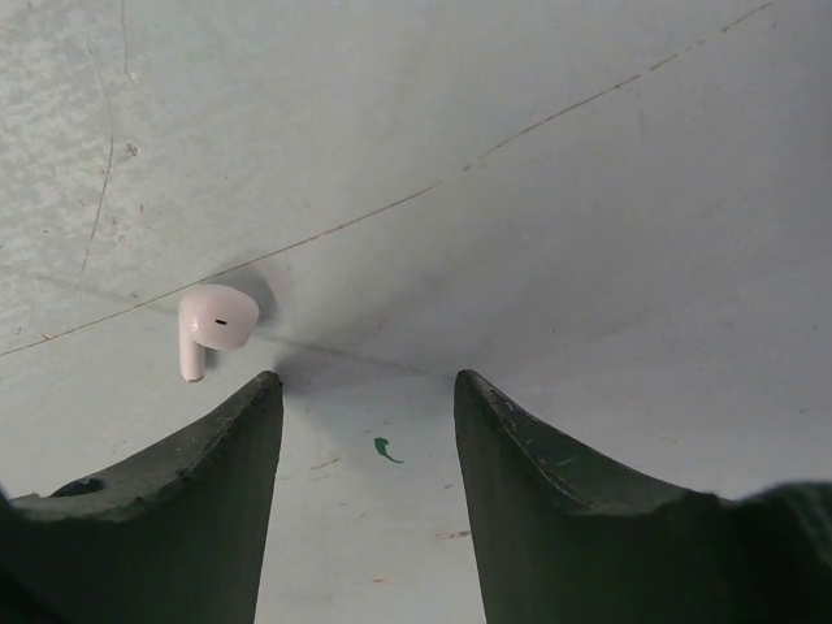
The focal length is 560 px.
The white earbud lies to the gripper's left.
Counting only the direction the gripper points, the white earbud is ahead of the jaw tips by 5 millimetres.
